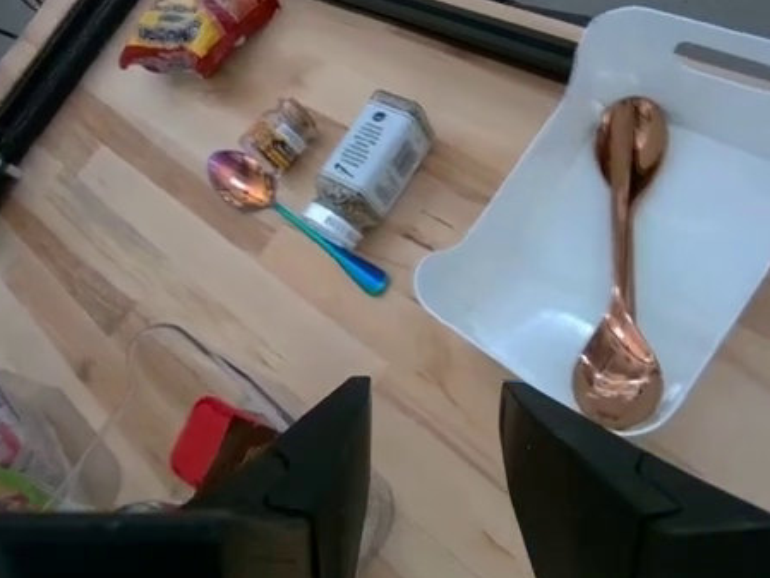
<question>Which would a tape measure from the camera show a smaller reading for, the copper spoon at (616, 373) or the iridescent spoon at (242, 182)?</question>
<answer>the copper spoon</answer>
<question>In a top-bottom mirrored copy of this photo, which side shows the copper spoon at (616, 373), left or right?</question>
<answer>right</answer>
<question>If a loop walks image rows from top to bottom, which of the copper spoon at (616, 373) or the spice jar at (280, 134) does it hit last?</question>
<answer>the copper spoon</answer>
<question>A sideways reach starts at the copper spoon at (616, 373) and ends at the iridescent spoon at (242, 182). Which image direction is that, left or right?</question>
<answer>left</answer>
